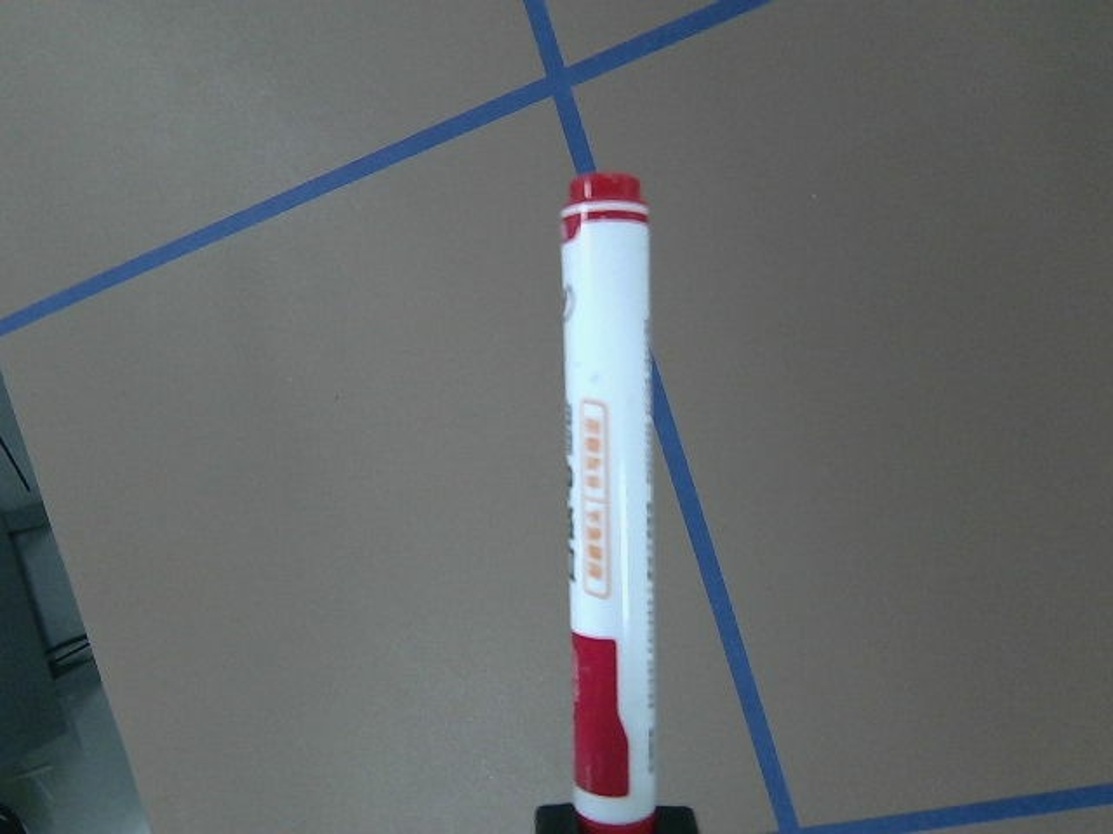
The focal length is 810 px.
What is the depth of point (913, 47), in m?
0.36
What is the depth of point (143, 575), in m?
0.50
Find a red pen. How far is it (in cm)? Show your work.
Position in the image: (602, 523)
Opposite edges: (571, 504), (651, 502)
Size in pixels = √((651 − 571)² + (504 − 502)²) = 80 px
Actual size ≈ 1.3 cm
Depth = focal length × actual size / size in pixels = 810 × 1.3 / 80 = 13.2 cm
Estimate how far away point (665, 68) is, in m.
0.39
